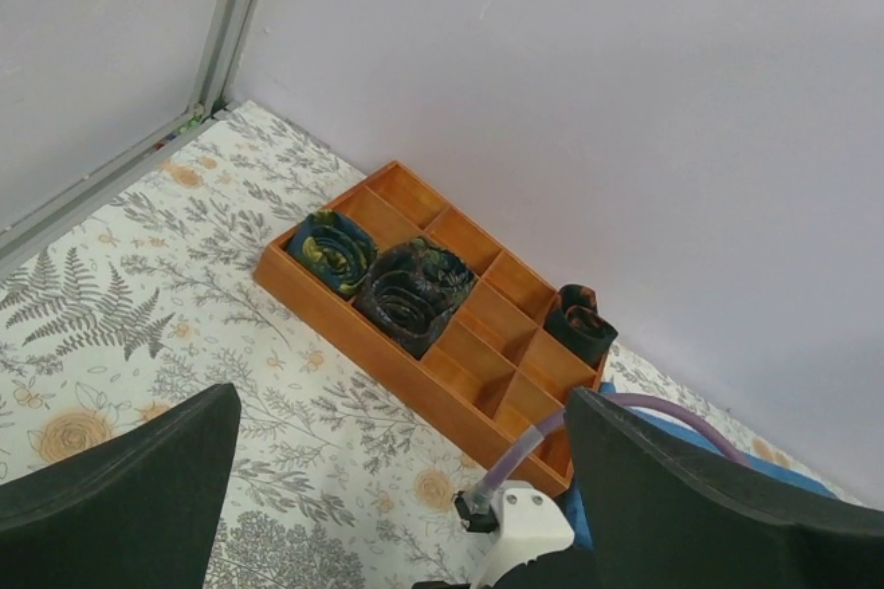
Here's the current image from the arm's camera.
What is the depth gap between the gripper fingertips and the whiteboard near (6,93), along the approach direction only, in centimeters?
Close to 29.9 cm.
